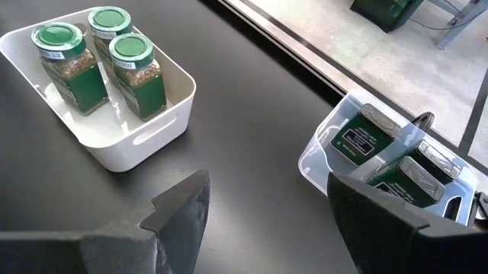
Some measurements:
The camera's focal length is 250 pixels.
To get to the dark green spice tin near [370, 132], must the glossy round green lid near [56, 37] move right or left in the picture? right
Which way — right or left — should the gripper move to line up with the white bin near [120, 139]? left
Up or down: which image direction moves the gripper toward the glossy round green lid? up
